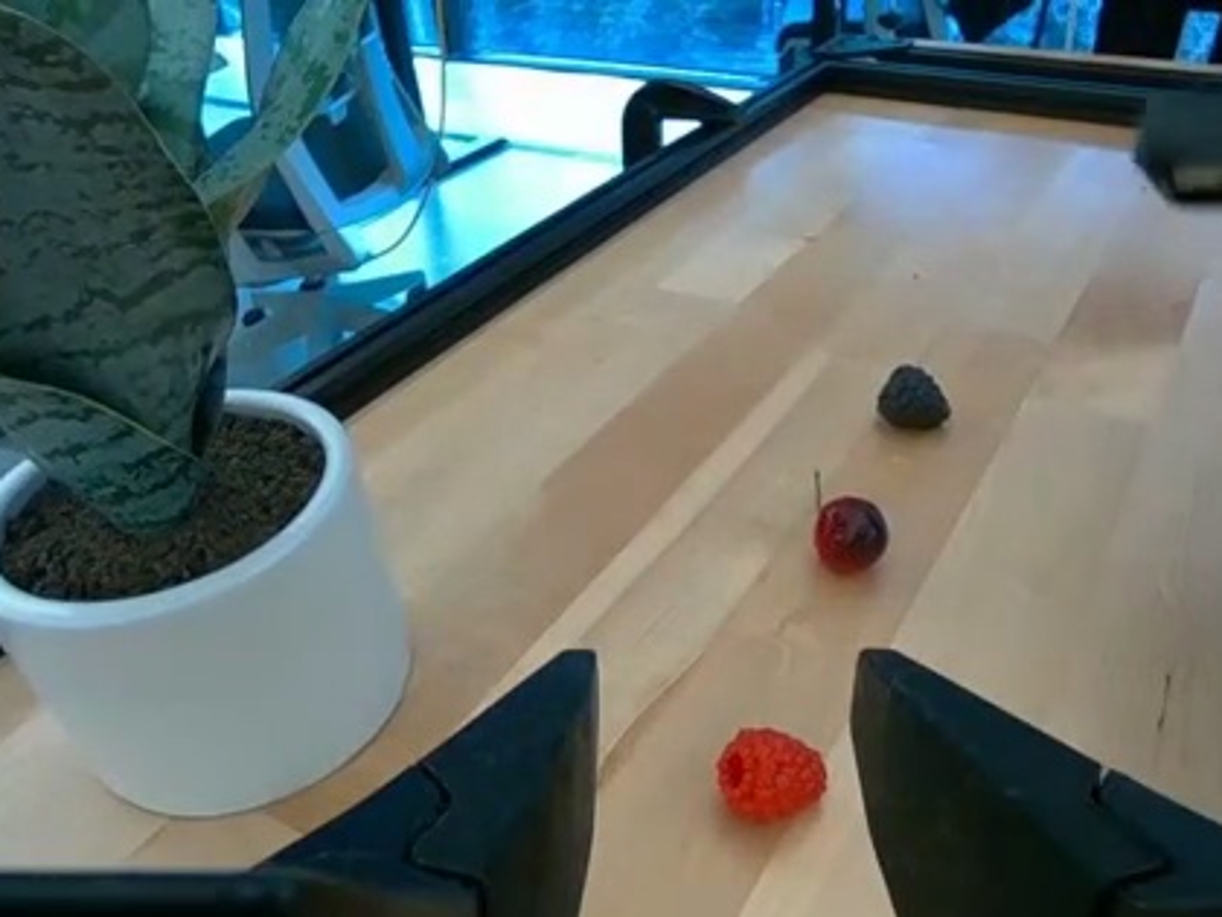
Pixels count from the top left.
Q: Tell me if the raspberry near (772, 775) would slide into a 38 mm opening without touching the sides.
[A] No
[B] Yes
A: B
